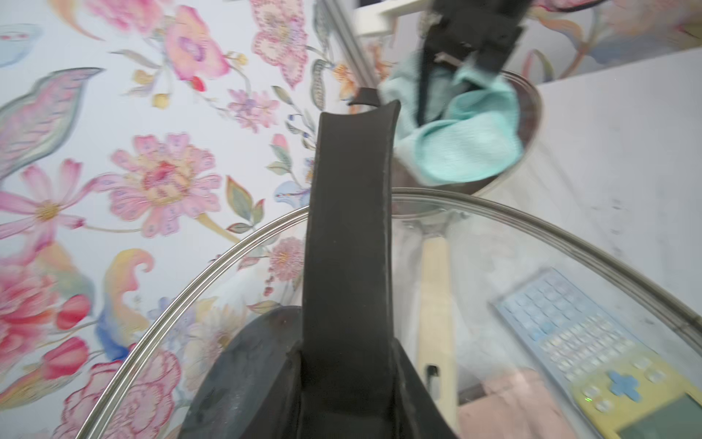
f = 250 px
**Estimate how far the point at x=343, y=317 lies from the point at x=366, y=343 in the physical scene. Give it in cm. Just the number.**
1.0

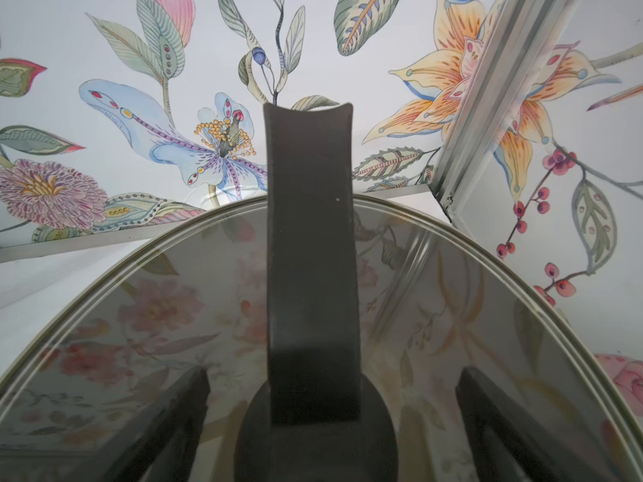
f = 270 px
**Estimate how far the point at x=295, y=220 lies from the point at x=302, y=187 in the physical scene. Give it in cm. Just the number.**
1.2

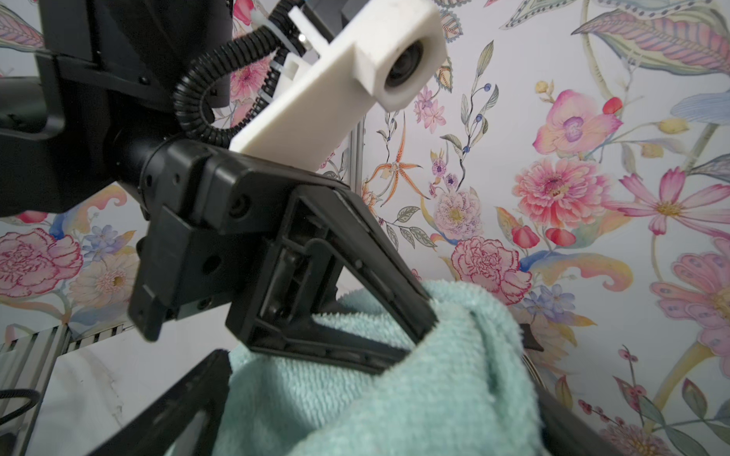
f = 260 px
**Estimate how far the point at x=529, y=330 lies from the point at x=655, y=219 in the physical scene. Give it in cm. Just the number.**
25.4

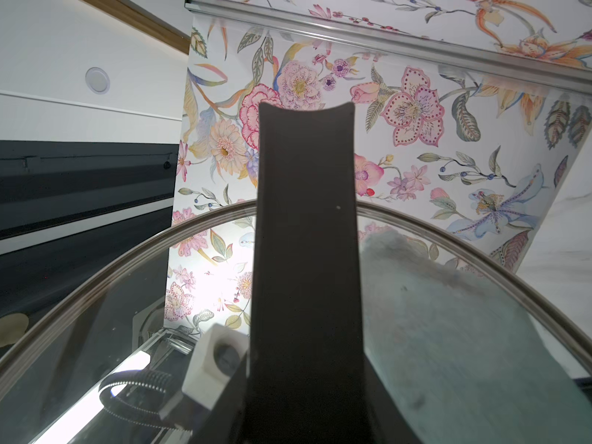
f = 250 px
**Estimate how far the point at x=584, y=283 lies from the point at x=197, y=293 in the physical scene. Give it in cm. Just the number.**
96.3

